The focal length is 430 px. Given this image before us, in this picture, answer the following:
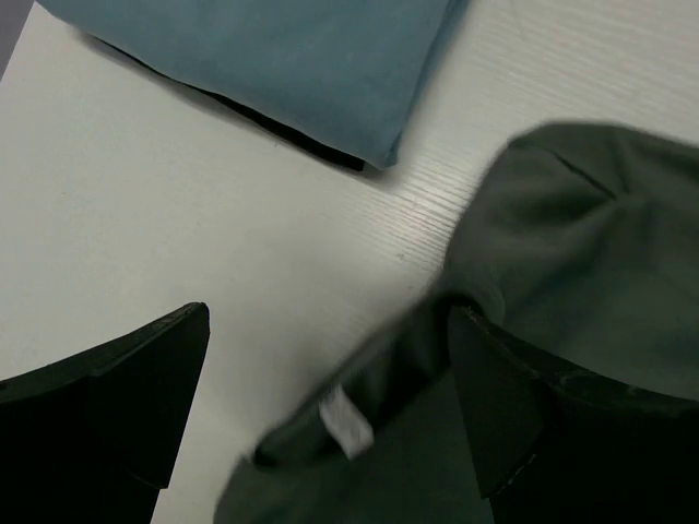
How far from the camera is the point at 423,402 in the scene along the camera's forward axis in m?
0.23

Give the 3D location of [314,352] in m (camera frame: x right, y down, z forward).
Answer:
(-0.017, 0.053, 0.263)

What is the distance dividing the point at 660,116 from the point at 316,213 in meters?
0.19

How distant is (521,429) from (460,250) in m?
0.14

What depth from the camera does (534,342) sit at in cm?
23.0

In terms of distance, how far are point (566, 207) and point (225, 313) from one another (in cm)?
20.8

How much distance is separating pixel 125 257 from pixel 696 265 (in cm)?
33.7

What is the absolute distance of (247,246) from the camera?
0.899 ft

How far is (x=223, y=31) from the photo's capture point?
0.694 feet

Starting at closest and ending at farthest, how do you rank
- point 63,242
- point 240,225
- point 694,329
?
point 694,329 < point 240,225 < point 63,242

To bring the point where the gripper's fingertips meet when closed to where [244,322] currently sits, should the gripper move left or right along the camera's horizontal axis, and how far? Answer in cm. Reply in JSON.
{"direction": "left", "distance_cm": 5.7}

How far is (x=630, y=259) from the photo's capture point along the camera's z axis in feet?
0.72

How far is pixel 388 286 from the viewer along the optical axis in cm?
25.4

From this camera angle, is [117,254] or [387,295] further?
[117,254]

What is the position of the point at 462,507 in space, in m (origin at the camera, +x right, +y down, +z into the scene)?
(0.066, 0.131, 0.230)

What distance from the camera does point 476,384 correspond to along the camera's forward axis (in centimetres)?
11.7

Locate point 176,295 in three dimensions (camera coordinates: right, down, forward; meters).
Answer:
(-0.110, 0.019, 0.285)

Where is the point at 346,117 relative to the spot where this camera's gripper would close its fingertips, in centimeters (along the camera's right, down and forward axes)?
(0.8, -8.7, 5.3)

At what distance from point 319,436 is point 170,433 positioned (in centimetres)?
13.7

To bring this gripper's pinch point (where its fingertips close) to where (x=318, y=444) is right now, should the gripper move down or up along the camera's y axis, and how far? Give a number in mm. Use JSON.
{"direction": "down", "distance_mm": 86}

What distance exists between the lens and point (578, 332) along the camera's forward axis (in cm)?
22.6

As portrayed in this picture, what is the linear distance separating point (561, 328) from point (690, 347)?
2.37 inches

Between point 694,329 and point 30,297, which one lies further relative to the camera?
point 30,297

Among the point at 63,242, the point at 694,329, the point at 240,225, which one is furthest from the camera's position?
the point at 63,242

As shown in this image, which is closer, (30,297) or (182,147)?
(182,147)

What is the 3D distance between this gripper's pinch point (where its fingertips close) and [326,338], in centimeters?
11.5

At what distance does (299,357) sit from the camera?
0.27 meters
